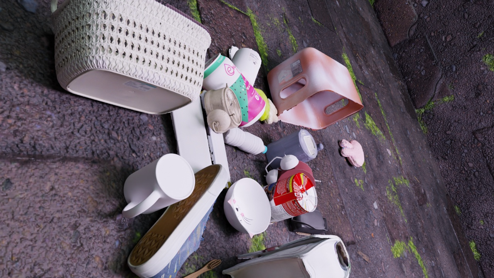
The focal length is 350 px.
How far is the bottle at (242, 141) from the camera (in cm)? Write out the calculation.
Edges: (224, 133), (266, 150)
Actual size ≈ 10.6 cm
Size in the image = √((266 − 224)² + (150 − 133)²) = 45 px
Distance from the camera = focal length × actual size ÷ size in the image = 350 × 10.6 ÷ 45 = 82.4 cm
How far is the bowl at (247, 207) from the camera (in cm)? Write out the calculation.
Edges: (250, 178), (250, 237)
Actual size ≈ 12.1 cm
Size in the image = 237 − 178 = 59 px
Distance from the camera = focal length × actual size ÷ size in the image = 350 × 12.1 ÷ 59 = 71.8 cm
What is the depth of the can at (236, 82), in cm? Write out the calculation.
Edges: (206, 62), (259, 118)
Actual size ≈ 17.8 cm
Size in the image = √((259 − 206)² + (118 − 62)²) = 77 px
Distance from the camera = focal length × actual size ÷ size in the image = 350 × 17.8 ÷ 77 = 80.9 cm
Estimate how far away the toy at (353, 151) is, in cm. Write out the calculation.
Edges: (354, 140), (354, 166)
Actual size ≈ 9.4 cm
Size in the image = 166 − 140 = 26 px
Distance from the camera = focal length × actual size ÷ size in the image = 350 × 9.4 ÷ 26 = 126.5 cm
